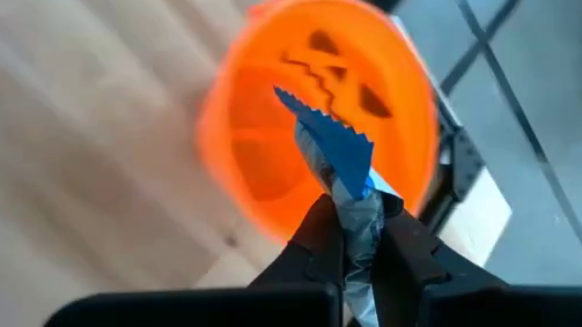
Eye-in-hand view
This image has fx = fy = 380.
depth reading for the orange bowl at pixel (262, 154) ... 12.3 in.
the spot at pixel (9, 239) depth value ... 9.4 in.
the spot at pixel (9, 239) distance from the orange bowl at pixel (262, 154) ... 6.7 in.
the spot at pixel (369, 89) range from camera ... 11.0 in.
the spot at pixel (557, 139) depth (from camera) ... 92.3 in.
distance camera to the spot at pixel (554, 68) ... 90.3 in.
